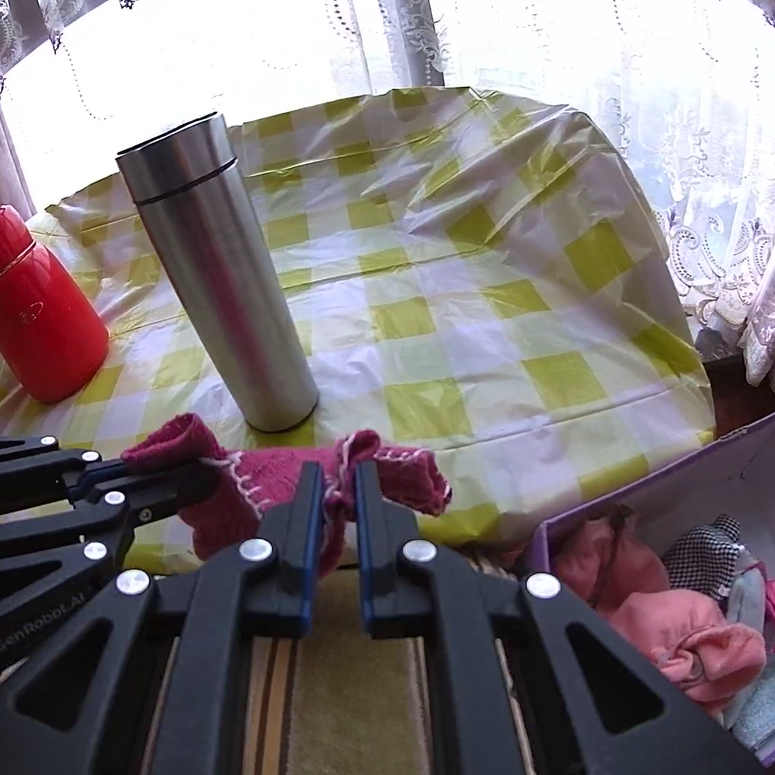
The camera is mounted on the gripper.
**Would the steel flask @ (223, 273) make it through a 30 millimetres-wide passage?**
no

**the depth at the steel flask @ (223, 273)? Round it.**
approx. 22 centimetres

